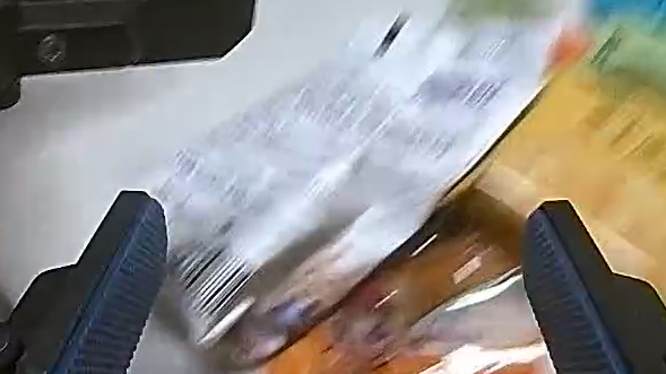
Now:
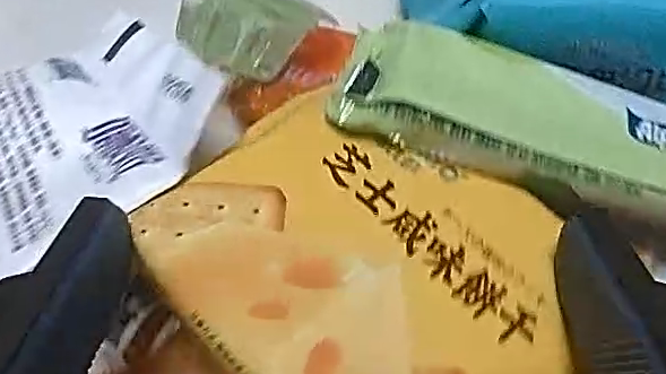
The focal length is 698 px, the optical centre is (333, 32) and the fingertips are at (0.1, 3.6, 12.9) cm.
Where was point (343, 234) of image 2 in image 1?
[616, 157]
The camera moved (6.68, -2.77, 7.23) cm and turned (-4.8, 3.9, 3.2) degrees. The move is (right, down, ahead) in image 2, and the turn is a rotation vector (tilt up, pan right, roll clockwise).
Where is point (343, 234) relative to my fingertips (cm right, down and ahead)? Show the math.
In image 1: (616, 157)
Lens distortion: too large to triangulate
Depth ≈ 12.2 cm
Right of the camera = (x − centre x) × depth / focal length = (343 − 333) × 12.2 / 698 = 0.2 cm
Down from the camera = (y − centre y) × depth / focal length = (234 − 32) × 12.2 / 698 = 3.5 cm
From the fingertips = (right, down, depth) − fingertips = (0.2, 3.5, 12.2) − (0.1, 3.6, 12.9) = (0.1, -0.1, -0.7) cm
Between the fingers? yes
